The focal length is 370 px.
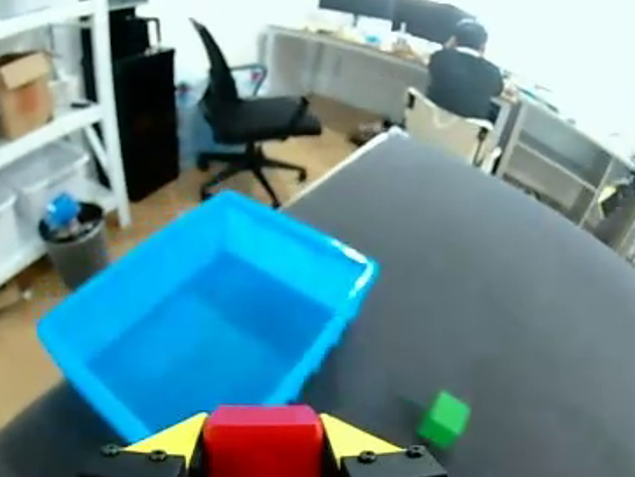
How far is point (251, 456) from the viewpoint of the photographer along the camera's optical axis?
0.09 metres

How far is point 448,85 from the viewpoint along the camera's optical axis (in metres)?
1.68

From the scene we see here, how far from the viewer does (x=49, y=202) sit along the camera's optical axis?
1071 millimetres

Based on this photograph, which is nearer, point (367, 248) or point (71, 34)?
point (367, 248)

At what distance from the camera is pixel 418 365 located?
326 mm

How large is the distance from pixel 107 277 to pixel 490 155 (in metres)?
1.95

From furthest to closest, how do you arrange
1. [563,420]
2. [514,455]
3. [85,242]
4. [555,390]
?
1. [85,242]
2. [555,390]
3. [563,420]
4. [514,455]

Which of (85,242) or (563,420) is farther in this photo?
(85,242)

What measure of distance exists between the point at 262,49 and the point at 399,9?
3.584 ft

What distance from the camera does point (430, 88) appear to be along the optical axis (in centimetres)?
176.5

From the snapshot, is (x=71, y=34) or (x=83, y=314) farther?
(x=71, y=34)

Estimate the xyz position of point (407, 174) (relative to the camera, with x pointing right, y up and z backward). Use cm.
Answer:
(15.9, 11.3, -63.2)

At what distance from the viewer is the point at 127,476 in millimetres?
61

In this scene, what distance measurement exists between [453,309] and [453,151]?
1.40 m

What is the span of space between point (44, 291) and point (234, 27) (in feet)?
6.61

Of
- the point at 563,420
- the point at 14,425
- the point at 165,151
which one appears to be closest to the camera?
the point at 14,425

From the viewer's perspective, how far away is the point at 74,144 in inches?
51.17

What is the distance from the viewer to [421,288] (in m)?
0.41

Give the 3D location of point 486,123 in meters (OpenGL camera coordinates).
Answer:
(0.781, 0.533, -1.513)

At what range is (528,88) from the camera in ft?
7.21

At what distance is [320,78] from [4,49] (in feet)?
8.36

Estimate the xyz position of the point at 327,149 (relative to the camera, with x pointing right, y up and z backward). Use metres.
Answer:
(0.071, 0.575, -2.364)

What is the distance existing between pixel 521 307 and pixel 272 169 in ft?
5.78
